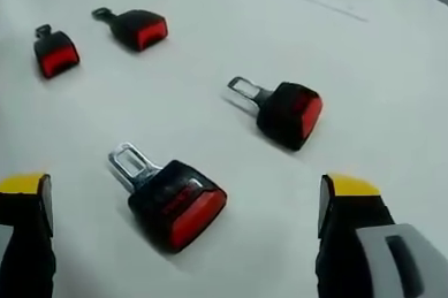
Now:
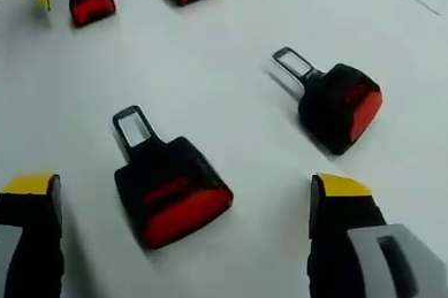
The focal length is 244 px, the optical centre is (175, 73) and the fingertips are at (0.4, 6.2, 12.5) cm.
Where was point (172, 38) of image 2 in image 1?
[136, 81]
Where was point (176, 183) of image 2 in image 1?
[183, 194]
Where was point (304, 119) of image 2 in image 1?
[262, 129]
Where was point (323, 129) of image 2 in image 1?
[279, 134]
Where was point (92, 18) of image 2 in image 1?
[59, 70]
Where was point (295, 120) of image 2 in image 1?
[255, 131]
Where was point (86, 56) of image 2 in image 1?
[62, 105]
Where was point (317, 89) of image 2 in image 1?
[268, 104]
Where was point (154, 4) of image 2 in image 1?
[113, 51]
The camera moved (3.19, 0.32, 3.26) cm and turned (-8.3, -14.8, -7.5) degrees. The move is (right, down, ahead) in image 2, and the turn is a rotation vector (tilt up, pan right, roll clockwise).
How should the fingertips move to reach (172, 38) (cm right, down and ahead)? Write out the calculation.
Same point in image 1: (136, 81)
Lens distortion: small
Without the rotation = (136, 81) rotated by (8.3, 14.8, 7.5) degrees = (201, 44)
Disparity in x = 201 − 172 = 29 px
Pixels from centre = 201 − 175 = 26 px
Depth = (focal length × move right − pixels from centre × move ahead) / disparity = (244 × 3.19 − 26 × 3.26) / 29 = (778.36 − 84.76) / 29 = 693.6 / 29 = 23.9 cm
Right of the camera = (x − centre x) × depth / focal length = (172 − 175) × 23.9 / 244 = -0.3 cm
Down from the camera = (y − centre y) × depth / focal length = (38 − 73) × 23.9 / 244 = -3.4 cm
From the fingertips = (right, down, depth) − fingertips = (-0.3, -3.4, 23.9) − (0.4, 6.2, 12.5) = (-0.7, -9.6, 11.4) cm
If I closed now, would that point be between the fingertips? no
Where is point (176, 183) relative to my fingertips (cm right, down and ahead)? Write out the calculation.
Same point in image 1: (183, 194)
Lens distortion: large, but it mostly cancels out here
Without the rotation = (183, 194) rotated by (8.3, 14.8, 7.5) degrees = (232, 160)
Disparity in x = 232 − 176 = 56 px
Pixels from centre = 232 − 175 = 57 px
Depth = (focal length × move right − pixels from centre × move ahead) / disparity = (244 × 3.19 − 57 × 3.26) / 56 = (778.36 − 185.82) / 56 = 592.54 / 56 = 10.6 cm
Right of the camera ≈ 0.0 cm
Down from the camera ≈ 5.2 cm
From the fingertips = (right, down, depth) − fingertips = (0.0, 5.2, 10.6) − (0.4, 6.2, 12.5) = (-0.4, -1.0, -1.9) cm
If I closed now, would that point be between the fingertips? maybe
